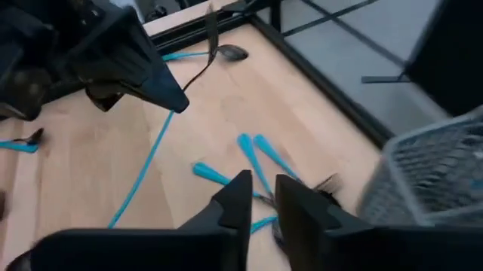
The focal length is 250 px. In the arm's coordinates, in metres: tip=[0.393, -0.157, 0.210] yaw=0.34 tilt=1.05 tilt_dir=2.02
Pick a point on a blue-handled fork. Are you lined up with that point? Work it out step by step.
Blue-handled fork: at (162, 131)
Where the gripper would land if it went straight down: (289, 270)
Error right in the image ≈ -0.192 m
Error up in the image ≈ 0.218 m
Image right, in the arm's axes = (cos(yaw), sin(yaw)) = (cos(0.34), sin(0.34)) = (0.943, 0.333)
Image up, in the arm's axes = (-sin(yaw), cos(yaw)) = (-0.333, 0.943)
Move = error right · image right + error up · image up = -0.192 · (0.943, 0.333) + 0.218 · (-0.333, 0.943) = (-0.254, 0.142) m
Target = tip + move = (0.393, -0.157) + (-0.254, 0.142) = (0.139, -0.015) m
Distance to move = √((-0.254)² + 0.142²) = 0.291 m
Lined up (within 0.02 m)? 0.291 ≥ 0.02, so no
